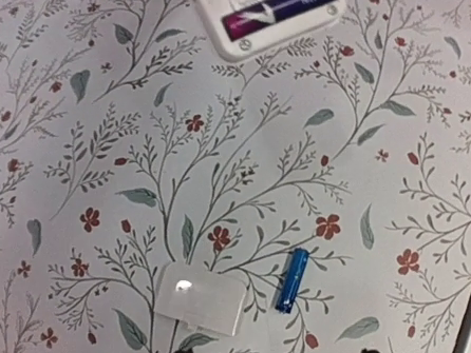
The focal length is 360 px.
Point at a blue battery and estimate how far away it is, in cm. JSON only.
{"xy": [301, 255], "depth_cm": 22.8}
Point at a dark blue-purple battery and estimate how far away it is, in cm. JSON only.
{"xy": [284, 5], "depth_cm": 11.5}
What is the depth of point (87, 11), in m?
0.298
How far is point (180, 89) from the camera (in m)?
0.272
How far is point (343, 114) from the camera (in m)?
0.272
